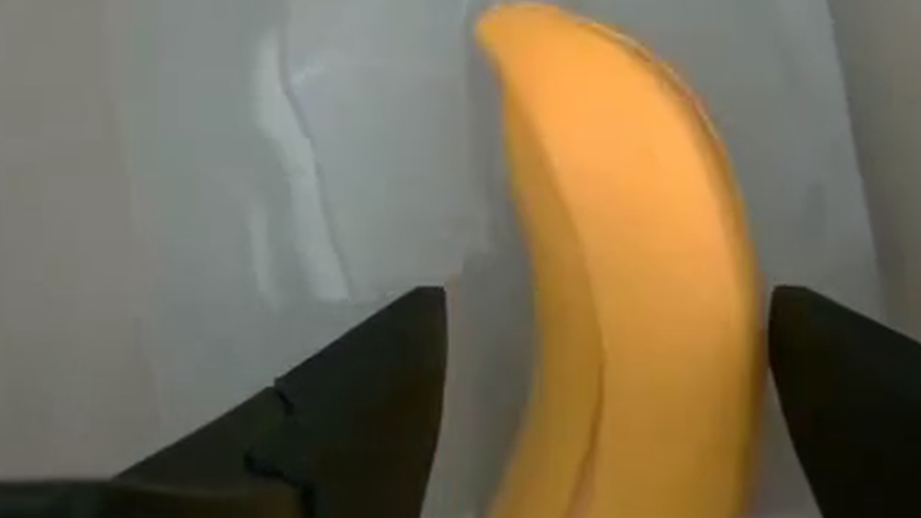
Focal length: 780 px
Query: Say the yellow banana at (623, 237) is blown leftward. Does it drift toward the edge or the middle of the image?
Result: The middle
Query: Would packing the translucent grey tupperware at (256, 44) away shrink the tally of items left of the gripper in the camera's view?
Result: Yes
Query: Starting from the centre of the picture, which direction leads away from the translucent grey tupperware at (256, 44), left or right?
Result: Right
